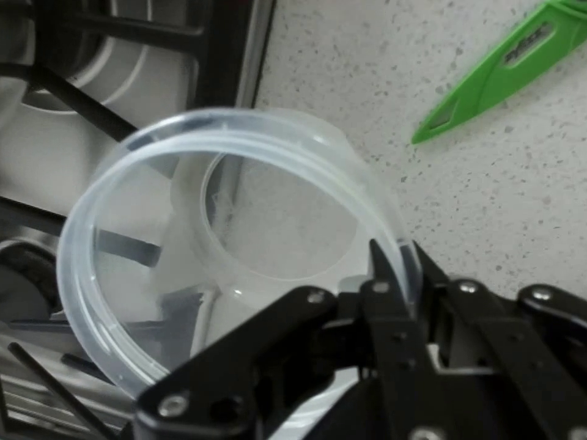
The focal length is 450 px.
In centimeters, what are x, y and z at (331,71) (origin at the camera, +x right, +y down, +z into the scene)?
(2.0, -7.9, 24.0)

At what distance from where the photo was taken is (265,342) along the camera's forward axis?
102mm

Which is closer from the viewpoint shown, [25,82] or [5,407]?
[25,82]

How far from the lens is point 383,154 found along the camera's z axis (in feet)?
0.84

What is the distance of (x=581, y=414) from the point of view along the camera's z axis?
0.07 meters

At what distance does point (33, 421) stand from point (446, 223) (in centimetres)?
37.0

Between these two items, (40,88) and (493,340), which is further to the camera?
(40,88)

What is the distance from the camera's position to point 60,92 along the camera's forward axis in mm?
232

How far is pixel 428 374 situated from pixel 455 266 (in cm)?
21.7

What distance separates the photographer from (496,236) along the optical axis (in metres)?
0.27

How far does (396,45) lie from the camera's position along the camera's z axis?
227mm

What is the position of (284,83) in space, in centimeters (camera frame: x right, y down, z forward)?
(-0.5, -7.5, 24.8)

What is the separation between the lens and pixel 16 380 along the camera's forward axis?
373 millimetres

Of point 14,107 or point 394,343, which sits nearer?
point 394,343

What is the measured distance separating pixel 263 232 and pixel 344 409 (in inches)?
8.60

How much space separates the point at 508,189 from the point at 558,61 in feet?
0.23

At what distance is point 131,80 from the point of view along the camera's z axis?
267 mm
